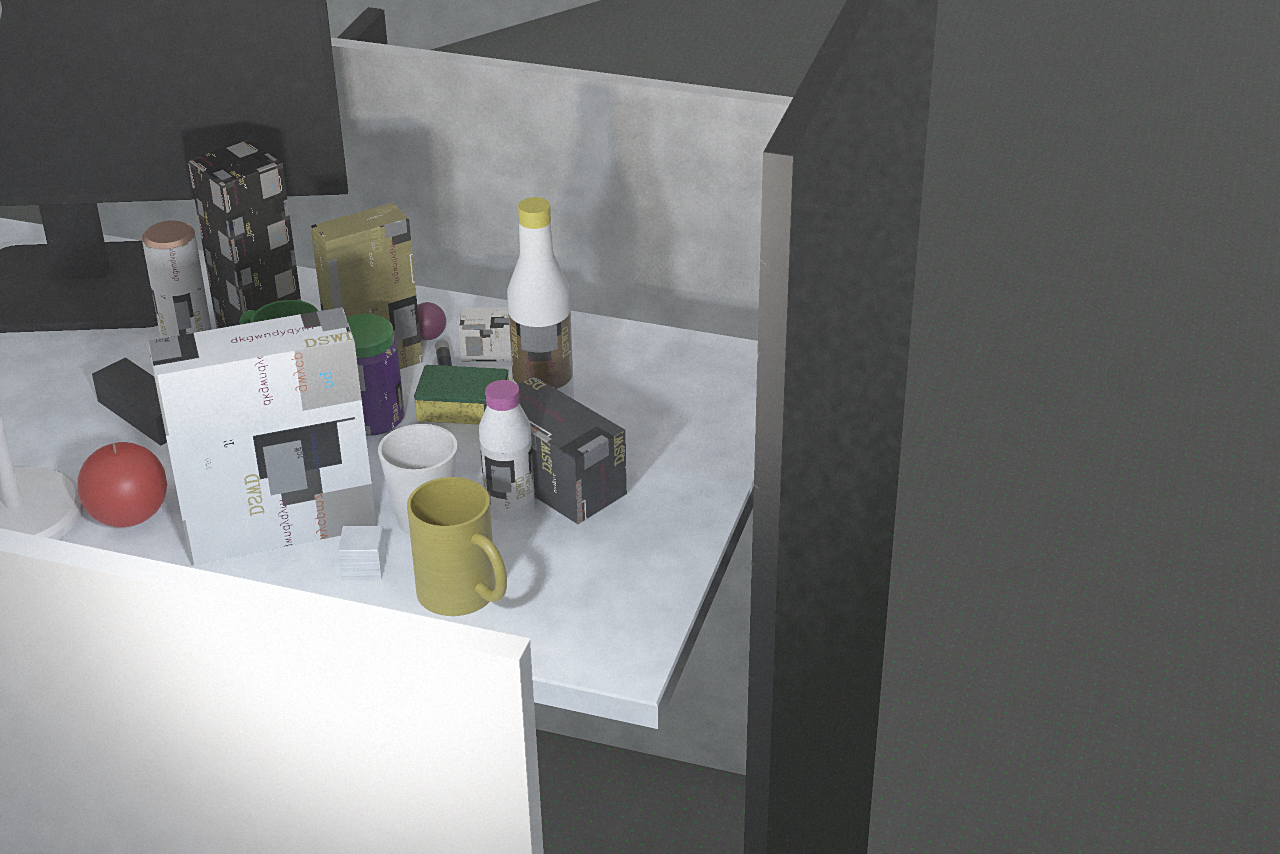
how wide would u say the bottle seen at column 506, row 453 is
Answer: 5 cm
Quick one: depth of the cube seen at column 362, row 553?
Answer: 172 cm
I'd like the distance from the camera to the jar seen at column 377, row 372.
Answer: 186 cm
